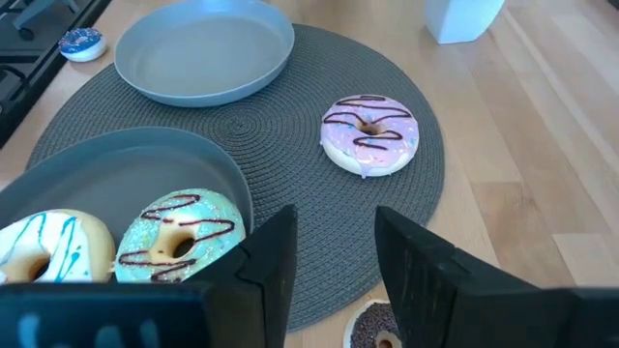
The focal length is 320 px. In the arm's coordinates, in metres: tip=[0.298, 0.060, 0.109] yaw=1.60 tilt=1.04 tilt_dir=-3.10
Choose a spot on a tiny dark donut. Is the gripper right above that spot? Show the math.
Tiny dark donut: pixel (376, 330)
Spot straight below the gripper: (330, 318)
Error right in the image ≈ 0.026 m
Error up in the image ≈ -0.010 m
Image right, in the arm's axes = (cos(yaw), sin(yaw)) = (cos(1.60), sin(1.60)) = (-0.029, 1.000)
Image up, in the arm's axes = (-sin(yaw), cos(yaw)) = (-1.000, -0.029)
Move = error right * image right + error up * image up = 0.026 * (-0.029, 1.000) + (-0.010) * (-1.000, -0.029) = (0.009, 0.026) m
Target = tip + move = (0.298, 0.060) + (0.009, 0.026) = (0.307, 0.086) m
Distance to move = sqrt(0.009^2 + 0.026^2) = 0.028 m
Lined up (within 0.02 m)? 0.028 >= 0.02, so no
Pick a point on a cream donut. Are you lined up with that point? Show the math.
Cream donut: pixel (39, 247)
Spot straight below the gripper: (330, 318)
Error right in the image ≈ -0.180 m
Error up in the image ≈ 0.031 m
Image right, in the arm's axes = (cos(yaw), sin(yaw)) = (cos(1.60), sin(1.60)) = (-0.029, 1.000)
Image up, in the arm's axes = (-sin(yaw), cos(yaw)) = (-1.000, -0.029)
Move = error right * image right + error up * image up = -0.180 * (-0.029, 1.000) + 0.031 * (-1.000, -0.029) = (-0.026, -0.181) m
Target = tip + move = (0.298, 0.060) + (-0.026, -0.181) = (0.272, -0.121) m
Distance to move = sqrt((-0.026)^2 + (-0.181)^2) = 0.183 m
Lined up (within 0.02 m)? 0.183 >= 0.02, so no
